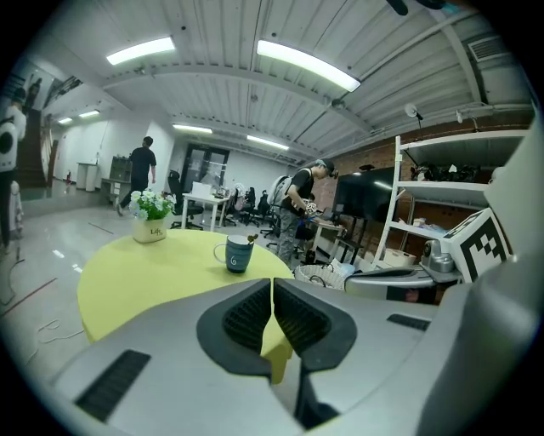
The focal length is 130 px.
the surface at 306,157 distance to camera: 4.57m
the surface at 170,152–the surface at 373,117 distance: 5.76m
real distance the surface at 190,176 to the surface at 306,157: 4.57m
